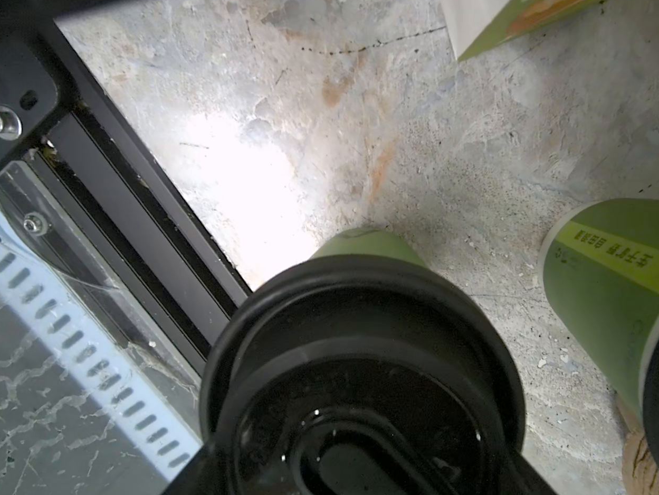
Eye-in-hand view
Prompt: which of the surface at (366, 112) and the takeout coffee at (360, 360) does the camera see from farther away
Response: The surface at (366, 112).

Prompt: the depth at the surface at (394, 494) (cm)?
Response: 8.1 centimetres.

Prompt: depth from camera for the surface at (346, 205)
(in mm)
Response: 191 millimetres.

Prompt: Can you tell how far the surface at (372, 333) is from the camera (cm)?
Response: 7.3 centimetres.

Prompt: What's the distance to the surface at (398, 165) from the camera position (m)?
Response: 0.183 metres.

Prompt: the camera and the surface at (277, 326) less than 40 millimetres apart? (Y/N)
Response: N.

